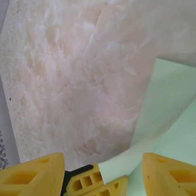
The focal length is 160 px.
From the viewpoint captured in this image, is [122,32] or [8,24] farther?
[8,24]

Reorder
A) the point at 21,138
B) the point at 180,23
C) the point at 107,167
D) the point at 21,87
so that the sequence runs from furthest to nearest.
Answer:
the point at 21,138 > the point at 21,87 > the point at 107,167 > the point at 180,23

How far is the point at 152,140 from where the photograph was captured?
17.0cm

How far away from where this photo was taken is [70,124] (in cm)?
29.3

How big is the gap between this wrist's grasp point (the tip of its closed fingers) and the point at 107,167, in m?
0.070

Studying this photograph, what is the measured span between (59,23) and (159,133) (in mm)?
238

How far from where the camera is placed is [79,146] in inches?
11.09

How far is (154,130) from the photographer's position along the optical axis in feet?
0.548

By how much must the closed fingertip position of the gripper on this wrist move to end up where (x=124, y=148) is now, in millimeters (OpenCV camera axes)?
(30, 28, 109)

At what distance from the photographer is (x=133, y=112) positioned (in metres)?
0.185

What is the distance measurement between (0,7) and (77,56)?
410mm

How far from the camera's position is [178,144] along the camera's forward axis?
0.491 ft

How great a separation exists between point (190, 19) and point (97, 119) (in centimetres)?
16.2

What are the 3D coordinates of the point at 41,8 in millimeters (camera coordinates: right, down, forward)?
(-111, -176, 317)

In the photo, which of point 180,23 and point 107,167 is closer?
point 180,23

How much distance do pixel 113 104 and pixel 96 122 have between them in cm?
4.7

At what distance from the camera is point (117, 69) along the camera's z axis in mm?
193

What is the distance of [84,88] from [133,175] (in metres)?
0.137

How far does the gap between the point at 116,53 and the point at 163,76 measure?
6.5 centimetres

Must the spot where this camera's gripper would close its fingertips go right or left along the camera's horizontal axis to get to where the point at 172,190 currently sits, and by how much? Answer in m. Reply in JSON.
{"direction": "right", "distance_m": 0.023}

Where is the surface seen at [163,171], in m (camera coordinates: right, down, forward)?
(0.028, 0.031, 0.067)

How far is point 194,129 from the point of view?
0.138 meters

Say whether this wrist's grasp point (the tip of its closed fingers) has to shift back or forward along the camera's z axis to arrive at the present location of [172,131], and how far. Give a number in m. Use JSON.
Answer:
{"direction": "forward", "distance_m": 0.060}

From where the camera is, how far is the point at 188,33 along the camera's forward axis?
13.2 cm

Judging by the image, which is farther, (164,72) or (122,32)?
(122,32)

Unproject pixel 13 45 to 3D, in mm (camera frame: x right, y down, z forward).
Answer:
(-246, -151, 471)

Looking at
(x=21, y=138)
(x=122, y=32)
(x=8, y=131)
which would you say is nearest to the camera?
(x=122, y=32)
